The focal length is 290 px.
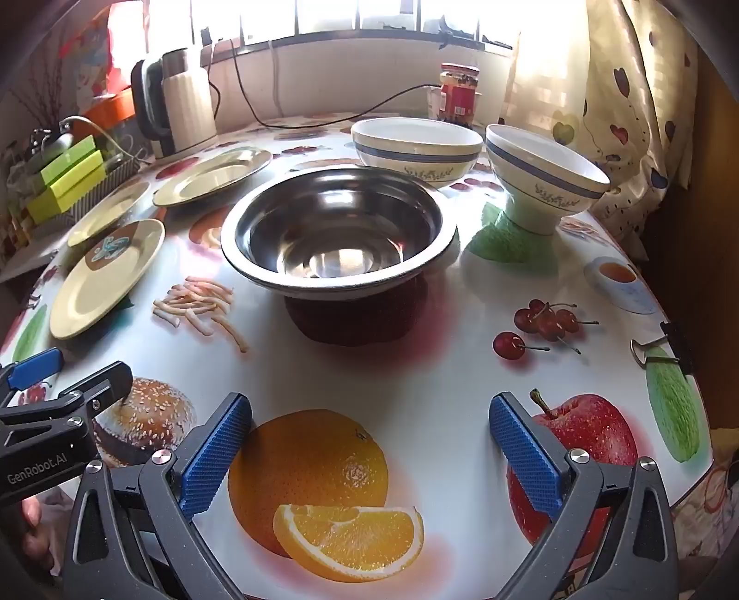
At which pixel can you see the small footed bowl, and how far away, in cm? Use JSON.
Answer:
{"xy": [545, 176], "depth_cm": 14.9}

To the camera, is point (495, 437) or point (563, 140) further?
point (563, 140)

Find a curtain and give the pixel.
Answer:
(624, 93)

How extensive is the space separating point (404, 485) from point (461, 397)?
0.047m

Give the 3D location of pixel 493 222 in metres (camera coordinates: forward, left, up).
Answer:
(0.214, -0.104, 0.077)

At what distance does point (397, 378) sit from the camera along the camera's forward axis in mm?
125

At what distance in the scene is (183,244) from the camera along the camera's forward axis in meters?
0.200

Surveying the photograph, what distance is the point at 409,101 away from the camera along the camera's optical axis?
1.760 feet

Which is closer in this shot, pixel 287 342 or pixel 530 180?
pixel 287 342

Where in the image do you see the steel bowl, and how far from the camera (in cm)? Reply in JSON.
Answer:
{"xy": [337, 231], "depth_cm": 18.9}

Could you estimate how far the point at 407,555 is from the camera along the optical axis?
0.075 meters

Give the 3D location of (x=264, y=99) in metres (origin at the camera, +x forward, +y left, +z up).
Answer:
(0.520, 0.260, 0.531)

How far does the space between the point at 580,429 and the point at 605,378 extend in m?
0.042

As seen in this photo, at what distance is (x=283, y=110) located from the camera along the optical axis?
0.549 metres

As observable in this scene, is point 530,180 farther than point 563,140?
No

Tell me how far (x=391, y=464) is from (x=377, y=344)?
0.190 ft

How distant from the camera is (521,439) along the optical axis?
79 millimetres

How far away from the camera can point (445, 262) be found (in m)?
0.177

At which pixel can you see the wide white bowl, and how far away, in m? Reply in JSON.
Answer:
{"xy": [416, 148], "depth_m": 0.170}

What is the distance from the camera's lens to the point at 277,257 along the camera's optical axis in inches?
6.59

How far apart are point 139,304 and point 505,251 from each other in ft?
0.889
